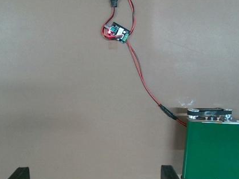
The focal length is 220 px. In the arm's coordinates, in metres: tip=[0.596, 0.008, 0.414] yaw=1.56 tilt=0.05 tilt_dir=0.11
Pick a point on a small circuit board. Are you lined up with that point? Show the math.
Small circuit board: pixel (118, 33)
Going straight down, the gripper lands at: (105, 88)
Gap right in the image: about 0.033 m
Gap up in the image: about 0.140 m
Image right, in the arm's axes = (cos(yaw), sin(yaw)) = (cos(1.56), sin(1.56)) = (0.011, 1.000)
Image up, in the arm's axes = (-sin(yaw), cos(yaw)) = (-1.000, 0.011)
Move = gap right * image right + gap up * image up = 0.033 * (0.011, 1.000) + 0.140 * (-1.000, 0.011) = (-0.140, 0.035) m
Goal = tip + move = (0.596, 0.008) + (-0.140, 0.035) = (0.456, 0.043) m
Distance to move = sqrt((-0.140)^2 + 0.035^2) = 0.144 m
Lined up (within 0.02 m)? 0.144 >= 0.02, so no
